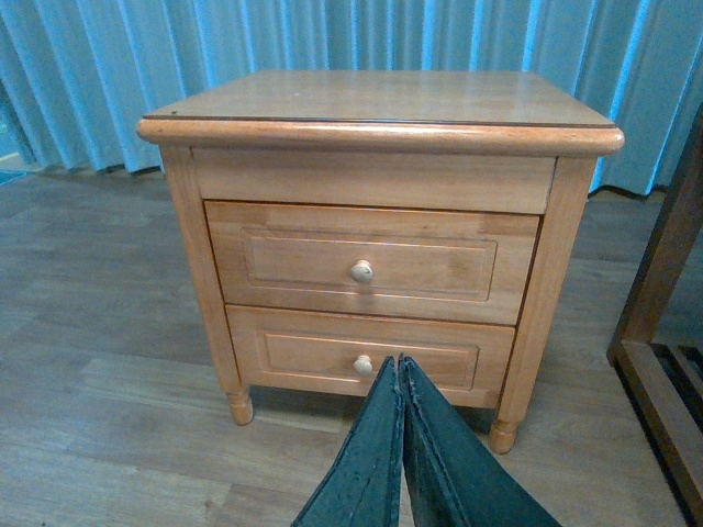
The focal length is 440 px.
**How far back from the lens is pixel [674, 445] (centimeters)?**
That's 61.3 centimeters.

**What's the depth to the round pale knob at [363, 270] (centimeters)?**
Depth: 50.2 centimeters.

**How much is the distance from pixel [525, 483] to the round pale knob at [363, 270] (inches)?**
Approximately 16.2 inches.

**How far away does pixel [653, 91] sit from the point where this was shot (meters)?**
It's about 1.380 meters away.

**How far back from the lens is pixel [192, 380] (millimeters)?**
About 816 millimeters from the camera.

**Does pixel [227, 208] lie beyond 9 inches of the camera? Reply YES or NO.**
YES

